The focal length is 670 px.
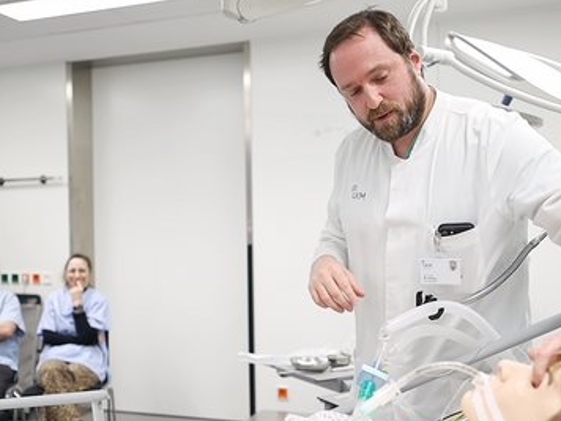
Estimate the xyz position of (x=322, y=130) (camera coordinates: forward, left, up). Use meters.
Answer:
(4.04, -0.25, 0.48)

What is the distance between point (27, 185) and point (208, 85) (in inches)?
57.3

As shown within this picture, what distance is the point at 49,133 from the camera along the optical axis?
15.0ft

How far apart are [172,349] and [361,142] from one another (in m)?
3.13

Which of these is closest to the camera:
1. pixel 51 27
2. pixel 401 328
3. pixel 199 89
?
pixel 401 328

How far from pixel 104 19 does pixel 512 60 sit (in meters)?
2.61

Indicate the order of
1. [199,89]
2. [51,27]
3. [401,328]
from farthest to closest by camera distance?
1. [199,89]
2. [51,27]
3. [401,328]

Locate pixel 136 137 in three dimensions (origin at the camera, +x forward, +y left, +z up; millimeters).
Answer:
(4622, 1000, 501)

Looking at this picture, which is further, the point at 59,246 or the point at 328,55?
the point at 59,246

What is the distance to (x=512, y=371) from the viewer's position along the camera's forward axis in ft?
3.43

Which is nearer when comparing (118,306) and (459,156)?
(459,156)

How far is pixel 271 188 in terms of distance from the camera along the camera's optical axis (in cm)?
412

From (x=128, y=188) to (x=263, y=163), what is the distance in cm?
109

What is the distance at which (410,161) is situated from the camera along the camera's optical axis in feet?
5.21

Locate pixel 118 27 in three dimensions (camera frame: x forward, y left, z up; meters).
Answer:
(3.84, 0.93, 1.04)

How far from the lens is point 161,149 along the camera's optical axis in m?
4.56

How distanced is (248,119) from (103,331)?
1.55 m

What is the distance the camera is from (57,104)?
15.0ft

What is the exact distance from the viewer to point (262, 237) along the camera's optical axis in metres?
4.11

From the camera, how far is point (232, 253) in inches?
174

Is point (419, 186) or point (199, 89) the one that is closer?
point (419, 186)

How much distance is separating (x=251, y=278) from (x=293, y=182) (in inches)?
25.6

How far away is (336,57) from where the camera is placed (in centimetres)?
152
